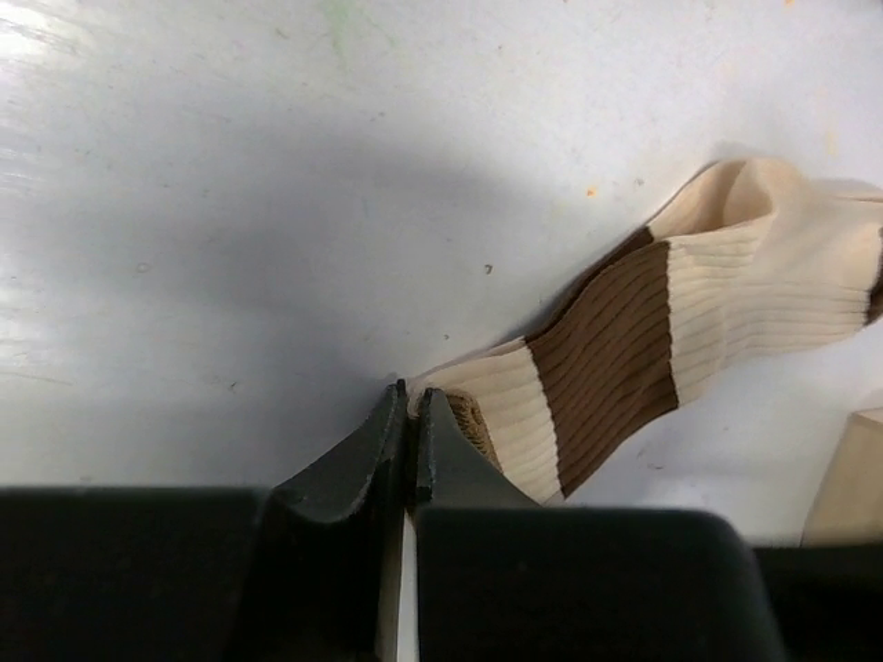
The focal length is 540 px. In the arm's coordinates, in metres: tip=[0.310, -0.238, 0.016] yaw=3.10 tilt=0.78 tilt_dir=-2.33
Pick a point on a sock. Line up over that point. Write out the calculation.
Sock: pixel (755, 265)
Where the gripper would land: (406, 390)
Gap right in the image: about 0.147 m
Gap up in the image: about 0.025 m
Image right, in the arm's axes = (cos(yaw), sin(yaw)) = (cos(3.10), sin(3.10)) = (-0.999, 0.042)
Image up, in the arm's axes = (-sin(yaw), cos(yaw)) = (-0.042, -0.999)
Move = gap right * image right + gap up * image up = 0.147 * (-0.999, 0.042) + 0.025 * (-0.042, -0.999) = (-0.148, -0.019) m
New position = tip + move = (0.310, -0.238) + (-0.148, -0.019) = (0.162, -0.257) m
Length of the move = sqrt((-0.148)^2 + (-0.019)^2) = 0.149 m
Lined up to begin with (within 0.02 m)? 0.149 >= 0.02, so no
